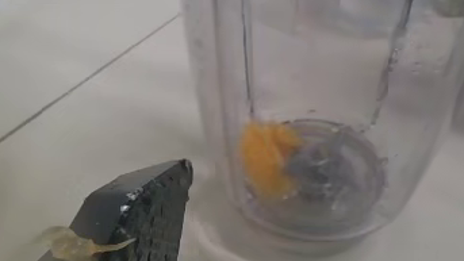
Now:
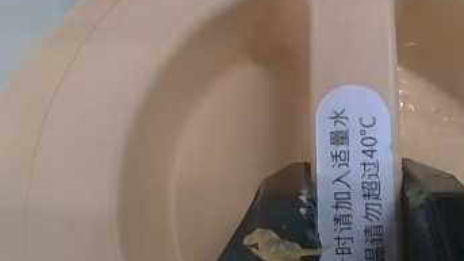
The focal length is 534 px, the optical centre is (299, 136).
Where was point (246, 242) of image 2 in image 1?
on the gripper
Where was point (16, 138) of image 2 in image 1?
out of view
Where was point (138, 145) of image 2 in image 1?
out of view
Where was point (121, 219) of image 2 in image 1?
out of view
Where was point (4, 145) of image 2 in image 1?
out of view
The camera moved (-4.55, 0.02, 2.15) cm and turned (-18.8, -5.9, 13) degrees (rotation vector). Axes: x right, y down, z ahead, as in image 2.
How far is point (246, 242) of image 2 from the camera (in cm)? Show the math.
Match in image 1: it moves with the camera, so can't triangulate
Depth by eye ~ 7.3 cm
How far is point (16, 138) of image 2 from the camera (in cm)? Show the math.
Match in image 1: out of view, so can't triangulate
Depth by eye ~ 10.1 cm
